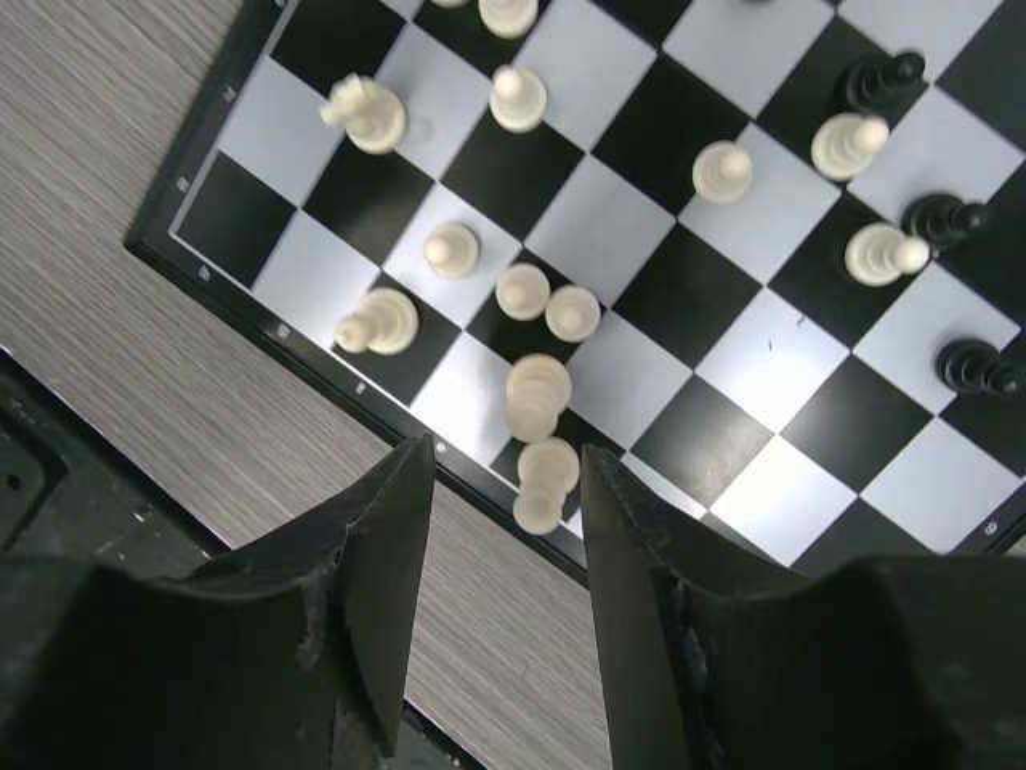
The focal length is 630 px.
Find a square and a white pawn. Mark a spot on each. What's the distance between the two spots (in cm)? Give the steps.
Square: pixel (600, 228), depth ≈ 18.0 cm
White pawn: pixel (882, 255), depth ≈ 16.3 cm
Difference in the image plane ≈ 7.3 cm
Depth difference = 18.0 − 16.3 = 1.7 cm
Distance = √(difference in the image plane² + depth difference²) = √(7.3² + 1.7²) = 7.5 cm
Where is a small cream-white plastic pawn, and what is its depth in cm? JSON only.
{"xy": [518, 100], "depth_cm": 16.3}
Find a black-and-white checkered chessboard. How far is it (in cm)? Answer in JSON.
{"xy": [767, 392], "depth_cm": 18.4}
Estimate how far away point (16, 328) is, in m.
0.233
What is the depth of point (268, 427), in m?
0.227
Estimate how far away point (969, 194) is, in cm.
16.5
